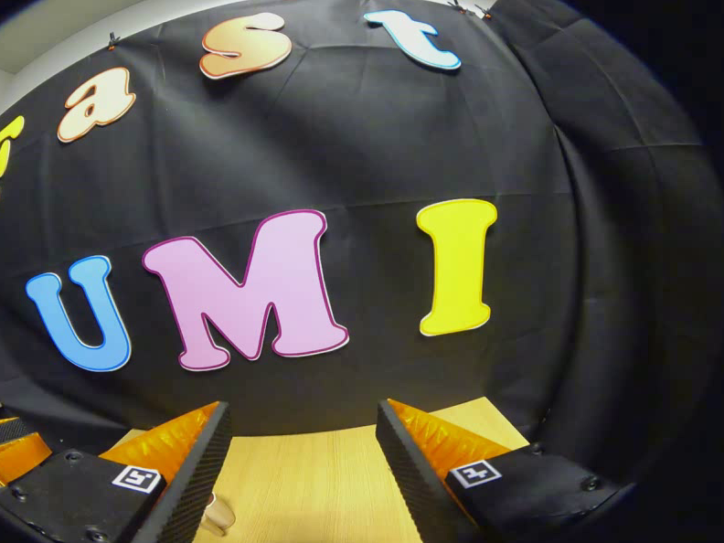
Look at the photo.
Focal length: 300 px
(1) what is distance of the spot at <512, 277> to the camera
Answer in m. Roughly is fine.
Solution: It's about 0.57 metres away.
(2) Distance between the spot at <382, 284> and the desktop at pixel <306, 498> please
Answer in m. Roughly is fine.
Solution: 0.52 metres
(3) Report the depth value at the desktop at pixel <306, 498>. Answer in m. Roughly is fine.
Solution: Close to 0.41 metres.
